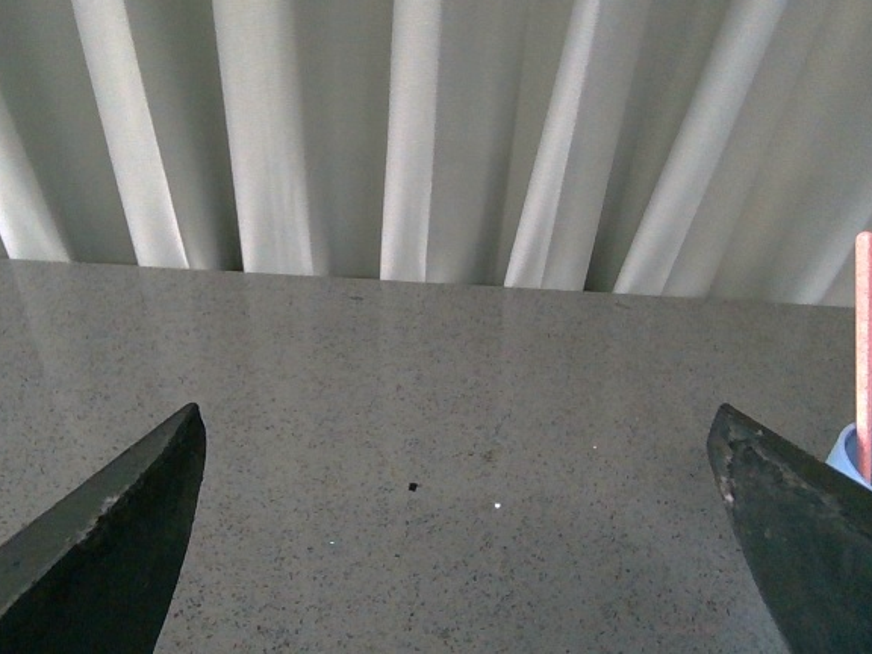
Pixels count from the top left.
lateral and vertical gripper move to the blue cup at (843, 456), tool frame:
right by 236 mm / down by 168 mm
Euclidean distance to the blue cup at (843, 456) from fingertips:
332 mm
